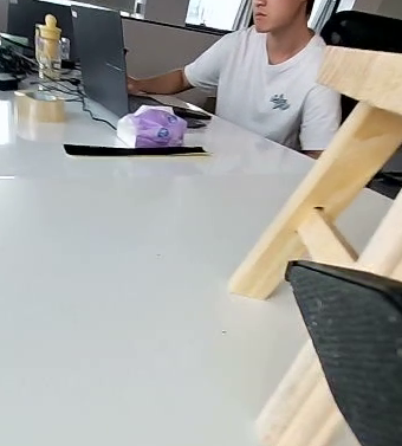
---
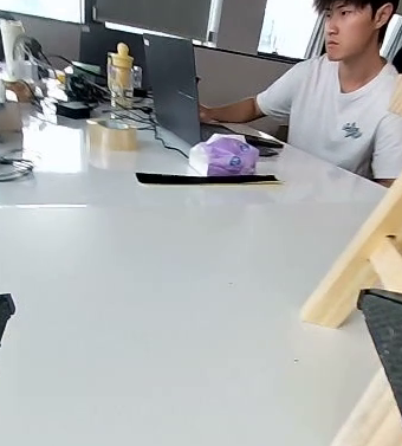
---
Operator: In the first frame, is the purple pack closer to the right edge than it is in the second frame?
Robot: no
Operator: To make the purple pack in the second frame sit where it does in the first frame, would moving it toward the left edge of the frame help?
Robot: yes
